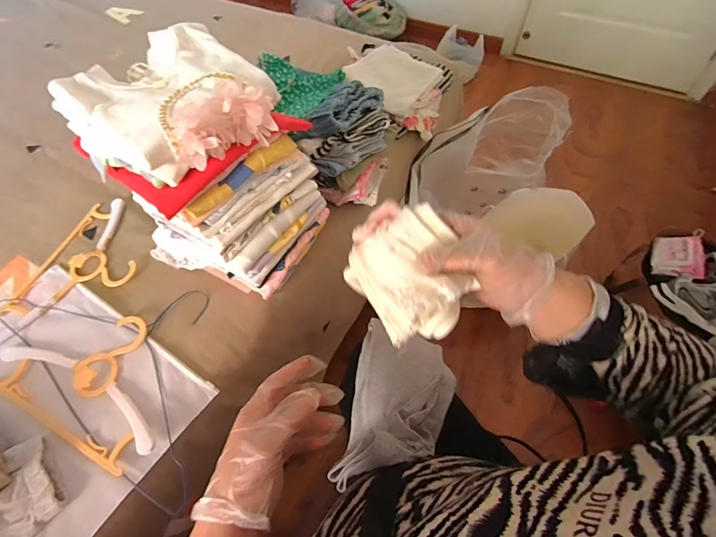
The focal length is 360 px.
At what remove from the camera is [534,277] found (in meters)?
0.33

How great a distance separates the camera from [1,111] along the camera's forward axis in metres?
0.80

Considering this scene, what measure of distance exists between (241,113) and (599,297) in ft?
1.27

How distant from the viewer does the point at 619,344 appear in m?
0.34

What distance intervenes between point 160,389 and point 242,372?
10.1 cm

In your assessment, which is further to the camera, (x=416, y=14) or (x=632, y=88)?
(x=416, y=14)

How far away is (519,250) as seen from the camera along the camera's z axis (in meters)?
0.33

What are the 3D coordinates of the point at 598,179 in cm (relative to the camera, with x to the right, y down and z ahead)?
(93.0, -34.3, 140.1)

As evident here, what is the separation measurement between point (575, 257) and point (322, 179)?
1.01 m

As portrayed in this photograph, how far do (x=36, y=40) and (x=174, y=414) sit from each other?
116.0 cm

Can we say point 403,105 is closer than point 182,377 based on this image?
No

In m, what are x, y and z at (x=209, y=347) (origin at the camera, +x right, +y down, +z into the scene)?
(-0.207, 0.110, 0.504)

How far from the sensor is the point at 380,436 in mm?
445

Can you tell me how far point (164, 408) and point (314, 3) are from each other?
227.2 cm

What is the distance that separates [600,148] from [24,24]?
199.3 cm

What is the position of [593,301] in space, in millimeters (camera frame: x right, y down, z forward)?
(219, 31, 337)

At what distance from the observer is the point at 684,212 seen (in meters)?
1.26

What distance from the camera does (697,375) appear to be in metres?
0.33

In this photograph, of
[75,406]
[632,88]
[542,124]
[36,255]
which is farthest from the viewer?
[632,88]

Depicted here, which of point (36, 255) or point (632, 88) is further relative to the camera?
point (632, 88)

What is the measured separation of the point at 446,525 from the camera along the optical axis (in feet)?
0.90

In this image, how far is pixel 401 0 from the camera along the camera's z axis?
2.32 metres

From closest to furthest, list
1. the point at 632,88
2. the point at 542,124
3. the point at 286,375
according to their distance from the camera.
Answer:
the point at 286,375 → the point at 542,124 → the point at 632,88
